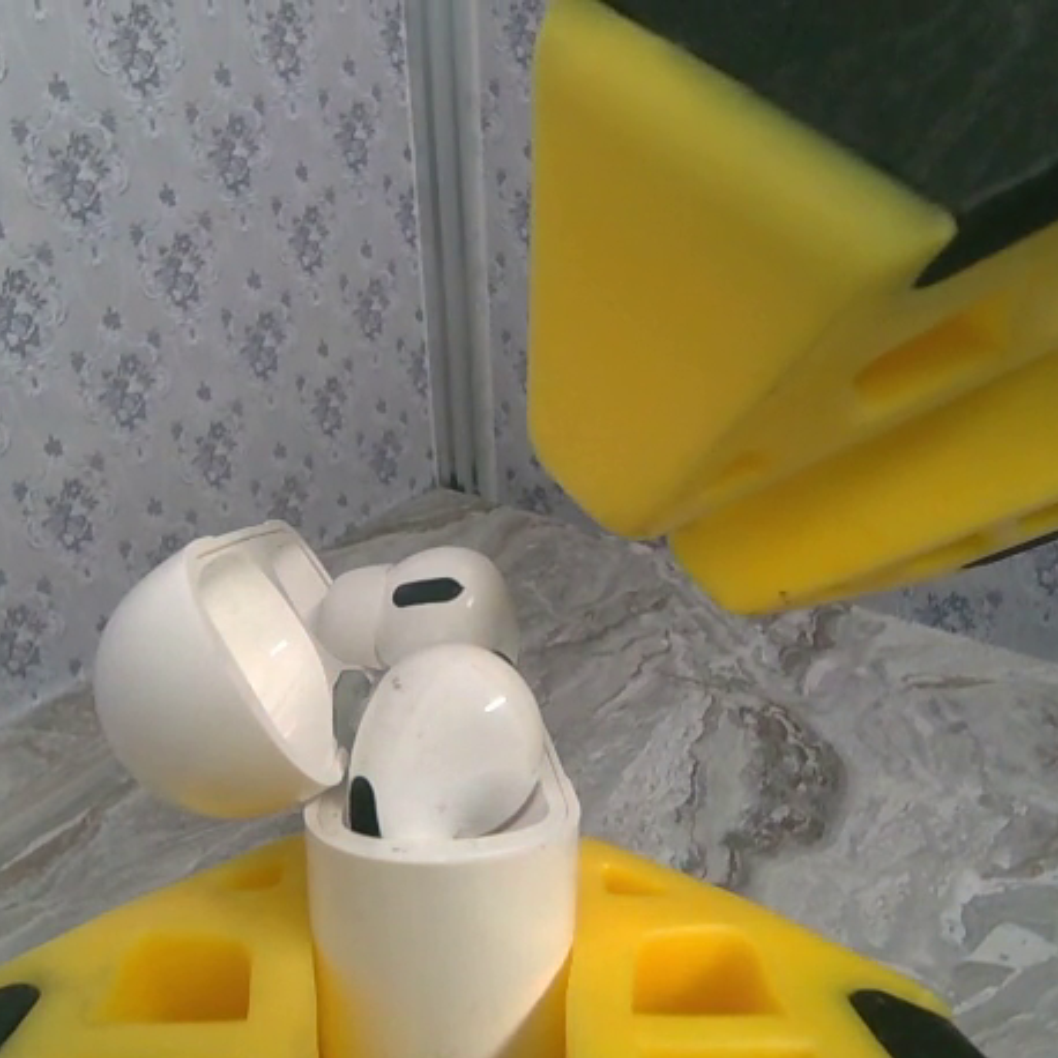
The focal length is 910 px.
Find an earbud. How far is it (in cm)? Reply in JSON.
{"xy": [449, 740], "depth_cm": 6.7}
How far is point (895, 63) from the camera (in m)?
0.051
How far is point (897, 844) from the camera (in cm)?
42.0
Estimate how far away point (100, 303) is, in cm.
55.9
